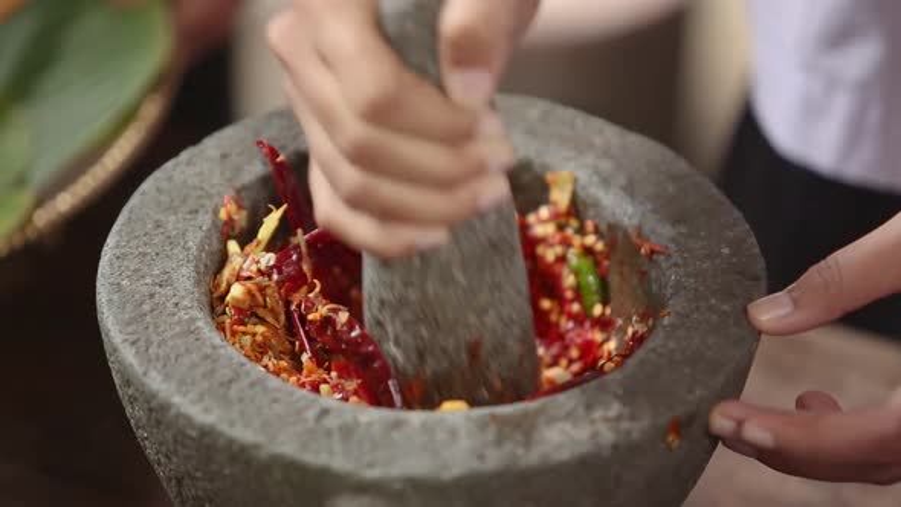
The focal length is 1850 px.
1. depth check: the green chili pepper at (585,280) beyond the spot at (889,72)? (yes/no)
no
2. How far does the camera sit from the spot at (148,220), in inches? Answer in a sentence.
Looking through the camera, the spot at (148,220) is about 23.4 in away.
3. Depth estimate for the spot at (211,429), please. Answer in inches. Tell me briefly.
The spot at (211,429) is at a depth of 20.2 in.
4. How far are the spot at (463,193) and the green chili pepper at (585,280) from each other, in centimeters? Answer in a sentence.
A string stretched from the spot at (463,193) to the green chili pepper at (585,280) would measure 12.4 cm.
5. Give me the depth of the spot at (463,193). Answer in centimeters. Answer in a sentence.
The spot at (463,193) lies at roughly 51.5 cm from the camera.
